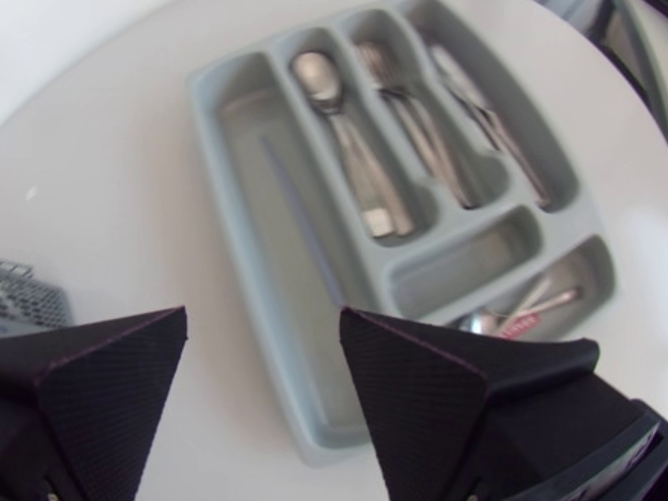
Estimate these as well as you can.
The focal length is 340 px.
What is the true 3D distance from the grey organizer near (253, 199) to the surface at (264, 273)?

7.1 cm

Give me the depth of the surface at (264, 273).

26.9 cm

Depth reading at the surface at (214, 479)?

23.2 cm

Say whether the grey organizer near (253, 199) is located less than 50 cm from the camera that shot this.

yep

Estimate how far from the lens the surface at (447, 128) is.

28.4 cm

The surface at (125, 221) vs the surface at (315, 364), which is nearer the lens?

the surface at (315, 364)

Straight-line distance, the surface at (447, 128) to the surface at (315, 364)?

22.9 cm

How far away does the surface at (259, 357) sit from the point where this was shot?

26.0 cm

